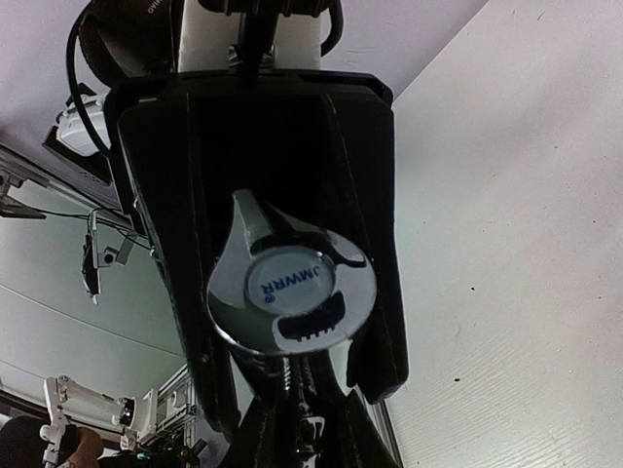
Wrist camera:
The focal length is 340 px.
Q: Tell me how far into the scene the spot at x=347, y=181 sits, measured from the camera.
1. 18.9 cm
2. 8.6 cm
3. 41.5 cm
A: 2
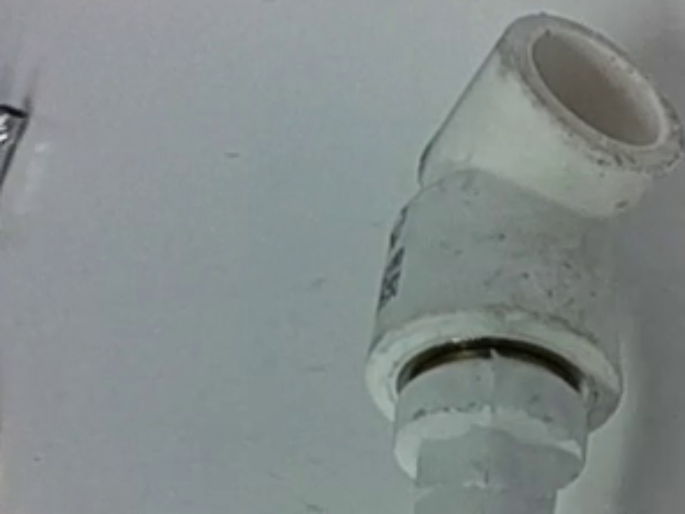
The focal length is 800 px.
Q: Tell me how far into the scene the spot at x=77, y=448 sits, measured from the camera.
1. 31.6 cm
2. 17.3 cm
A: 1
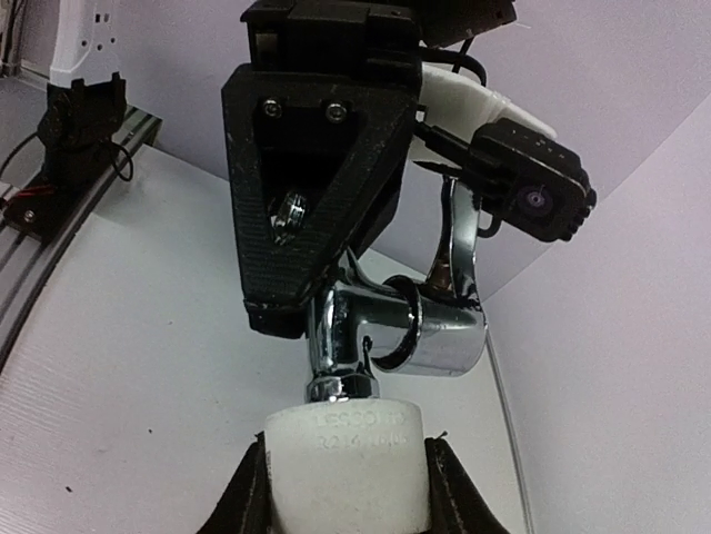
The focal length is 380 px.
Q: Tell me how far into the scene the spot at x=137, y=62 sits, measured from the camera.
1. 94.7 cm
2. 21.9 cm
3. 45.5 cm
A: 3
